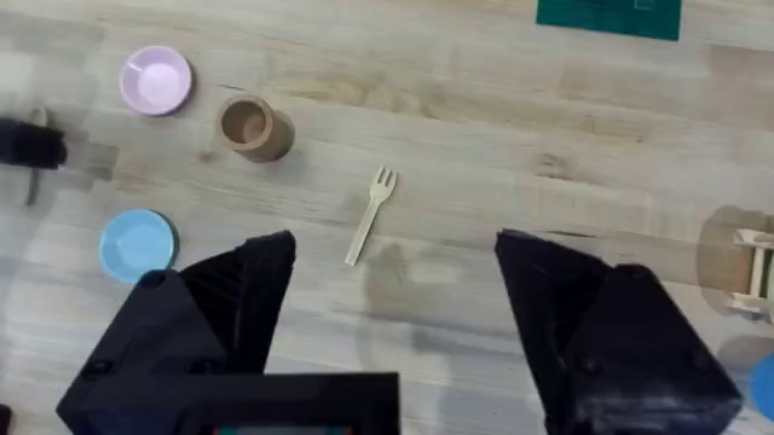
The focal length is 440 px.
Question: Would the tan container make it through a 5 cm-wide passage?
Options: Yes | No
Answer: No

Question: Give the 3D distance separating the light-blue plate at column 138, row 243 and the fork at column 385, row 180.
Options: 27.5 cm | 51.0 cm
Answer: 27.5 cm

